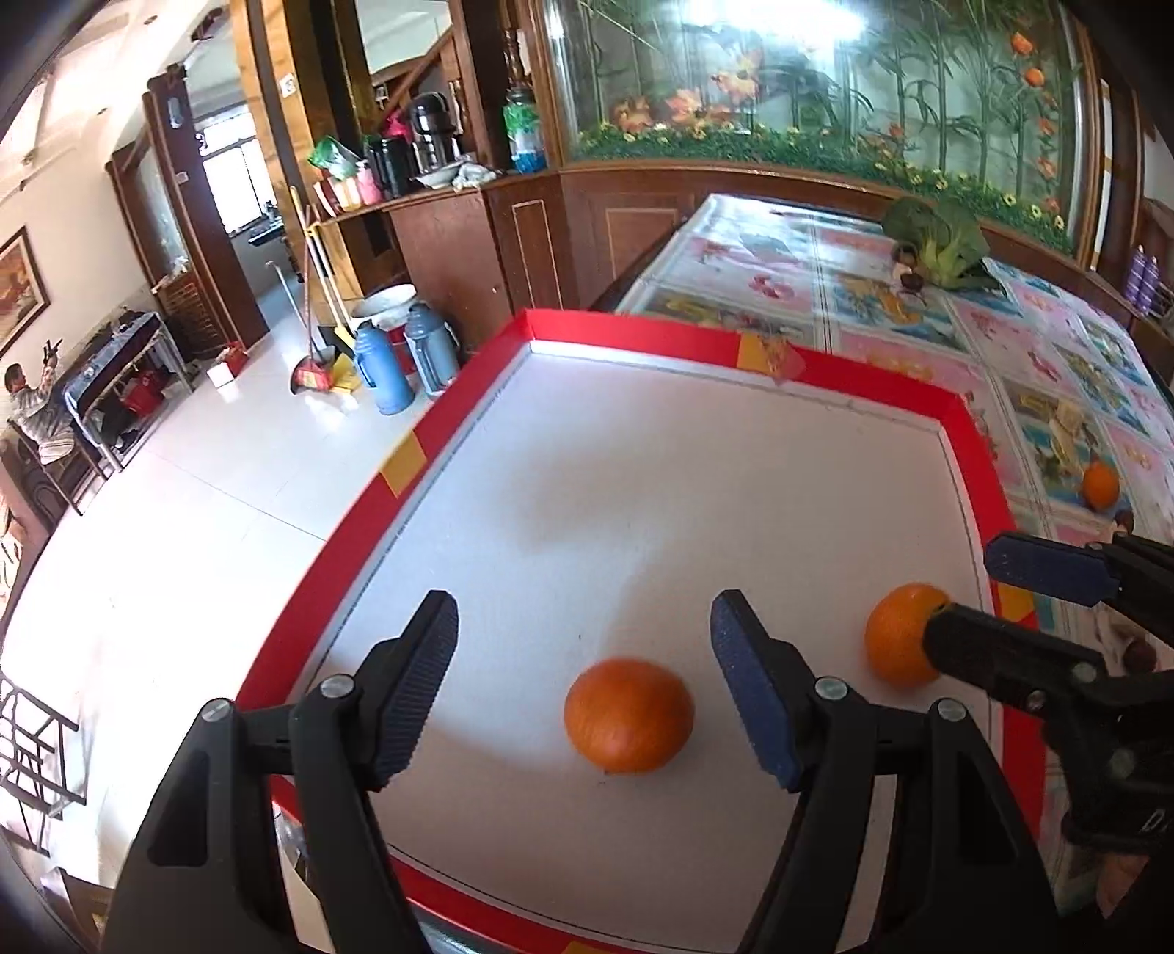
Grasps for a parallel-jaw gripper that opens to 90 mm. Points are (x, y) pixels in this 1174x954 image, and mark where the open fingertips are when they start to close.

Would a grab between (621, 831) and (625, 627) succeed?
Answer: Yes

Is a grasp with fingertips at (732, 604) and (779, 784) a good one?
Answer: No

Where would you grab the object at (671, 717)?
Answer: [[531, 714], [726, 729]]

